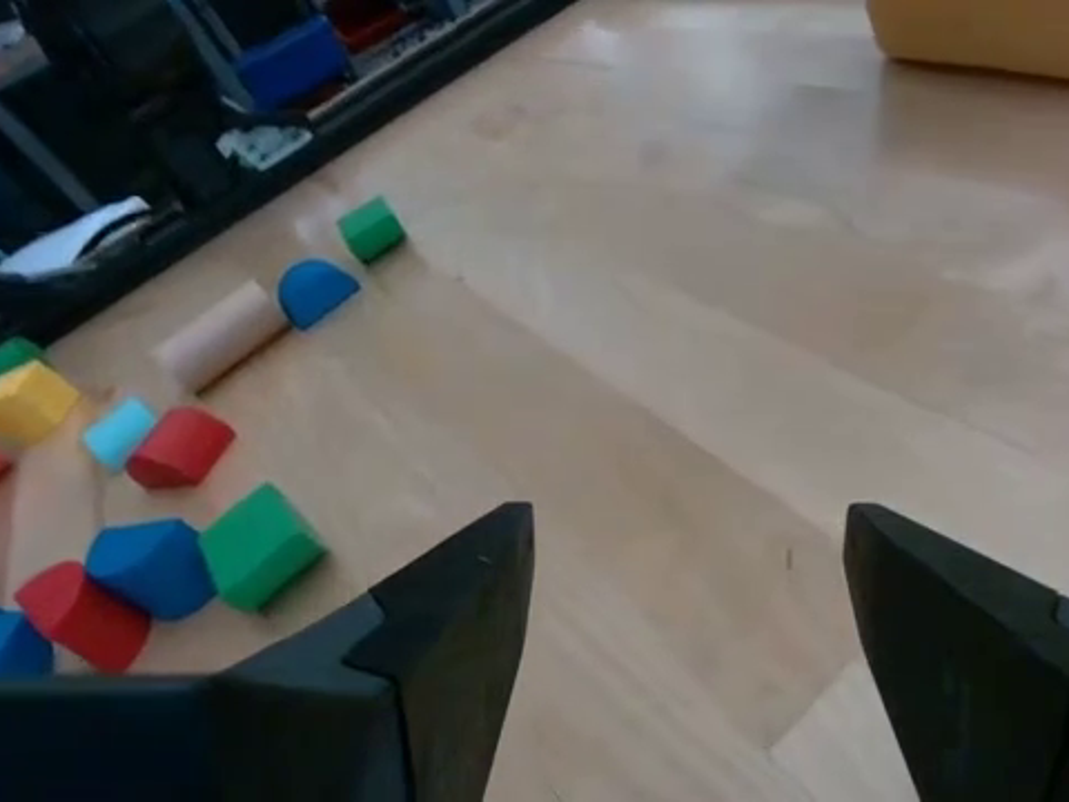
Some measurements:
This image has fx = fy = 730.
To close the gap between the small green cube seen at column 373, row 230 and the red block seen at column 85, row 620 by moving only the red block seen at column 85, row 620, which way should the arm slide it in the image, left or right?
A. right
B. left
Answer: A.
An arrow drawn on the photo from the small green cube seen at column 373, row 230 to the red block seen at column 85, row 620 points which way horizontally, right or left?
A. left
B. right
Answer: A.
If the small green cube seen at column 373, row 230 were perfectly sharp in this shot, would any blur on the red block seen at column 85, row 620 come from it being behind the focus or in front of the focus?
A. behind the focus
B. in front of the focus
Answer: B.
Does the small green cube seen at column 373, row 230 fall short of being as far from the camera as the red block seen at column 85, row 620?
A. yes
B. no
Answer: B.
